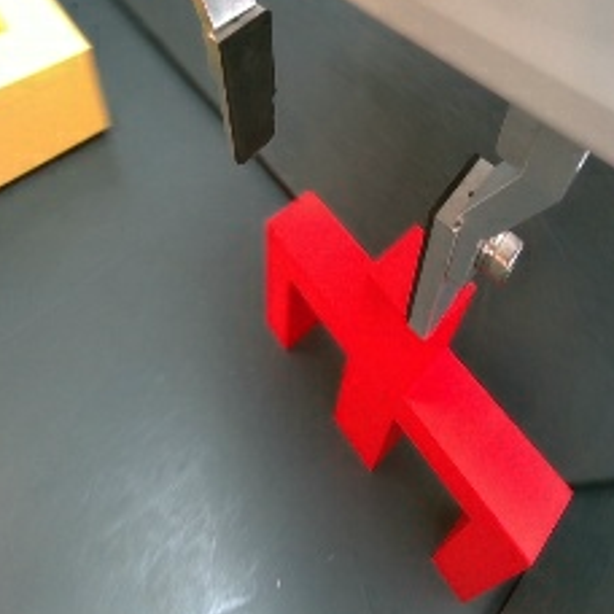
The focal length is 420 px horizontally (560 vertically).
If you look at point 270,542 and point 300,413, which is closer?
point 270,542

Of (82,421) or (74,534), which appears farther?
(82,421)

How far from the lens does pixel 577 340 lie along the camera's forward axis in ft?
0.709

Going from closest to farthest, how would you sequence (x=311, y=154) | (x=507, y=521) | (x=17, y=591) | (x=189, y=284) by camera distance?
(x=507, y=521)
(x=17, y=591)
(x=189, y=284)
(x=311, y=154)

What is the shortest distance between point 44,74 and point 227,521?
0.251 metres

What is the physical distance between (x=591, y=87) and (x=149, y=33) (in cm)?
42.9

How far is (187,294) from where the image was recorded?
270 millimetres

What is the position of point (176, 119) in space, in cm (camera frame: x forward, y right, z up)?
(34.7, -10.8, 11.7)

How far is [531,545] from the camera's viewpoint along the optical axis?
0.494 ft

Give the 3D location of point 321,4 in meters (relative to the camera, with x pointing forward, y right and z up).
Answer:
(0.290, 0.010, 0.159)

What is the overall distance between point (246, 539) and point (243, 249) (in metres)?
0.144

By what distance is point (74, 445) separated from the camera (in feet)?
0.728

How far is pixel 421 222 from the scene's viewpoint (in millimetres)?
257

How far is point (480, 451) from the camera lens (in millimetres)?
166

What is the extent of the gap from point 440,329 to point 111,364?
7.32 inches

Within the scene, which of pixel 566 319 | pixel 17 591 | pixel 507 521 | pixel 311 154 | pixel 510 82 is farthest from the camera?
pixel 311 154

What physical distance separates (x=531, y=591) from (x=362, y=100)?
0.228 m

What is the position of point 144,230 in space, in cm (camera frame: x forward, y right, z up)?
(29.1, -11.3, 4.0)

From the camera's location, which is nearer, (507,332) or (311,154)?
(507,332)

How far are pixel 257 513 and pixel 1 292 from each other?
0.632 ft

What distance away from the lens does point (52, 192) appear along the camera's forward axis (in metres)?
0.301

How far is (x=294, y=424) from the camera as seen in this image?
0.237m

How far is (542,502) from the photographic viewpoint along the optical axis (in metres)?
0.158
